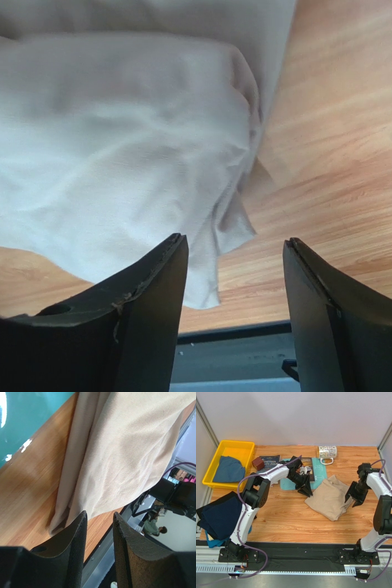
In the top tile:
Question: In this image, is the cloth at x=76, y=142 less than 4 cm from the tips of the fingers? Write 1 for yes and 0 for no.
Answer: 0

